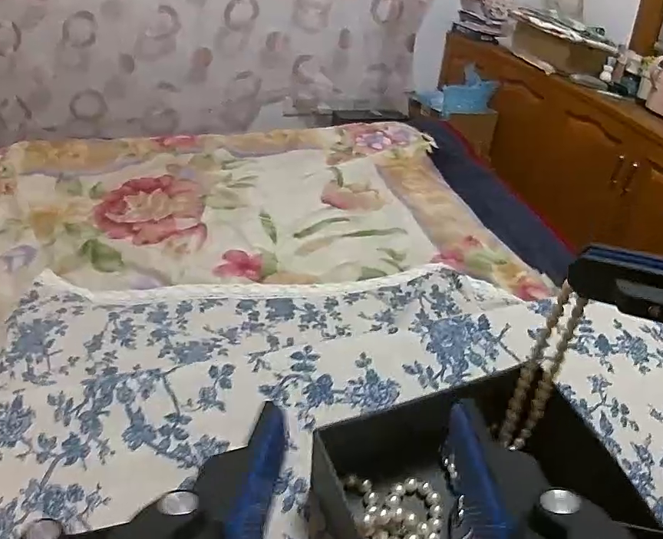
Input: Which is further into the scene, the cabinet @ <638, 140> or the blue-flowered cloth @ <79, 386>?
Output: The cabinet.
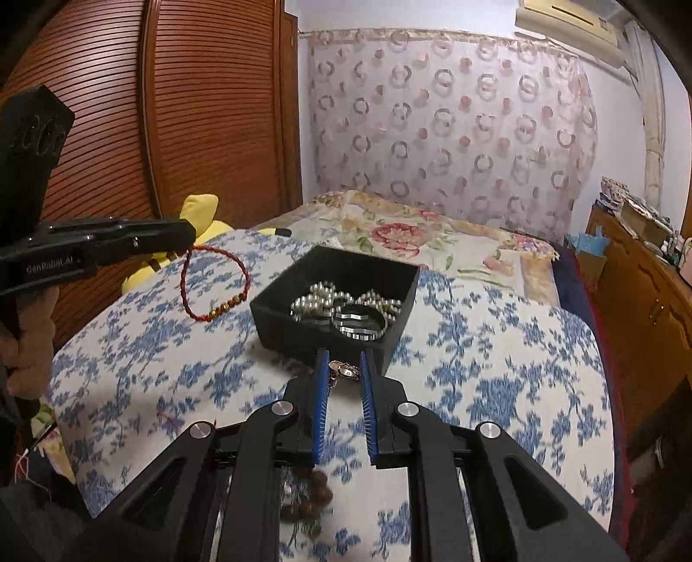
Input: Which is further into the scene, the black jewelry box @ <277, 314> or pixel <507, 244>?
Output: Pixel <507, 244>.
